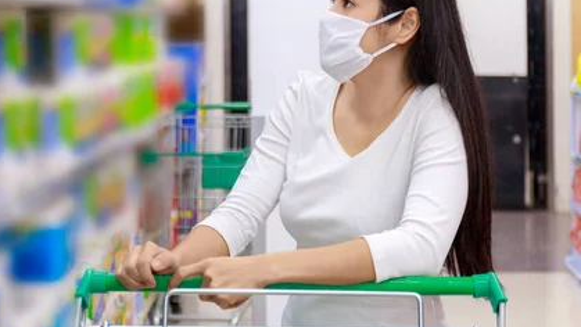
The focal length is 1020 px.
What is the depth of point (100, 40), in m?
3.473
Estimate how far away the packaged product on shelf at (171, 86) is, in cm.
461.7
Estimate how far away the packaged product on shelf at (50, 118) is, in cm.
281.6
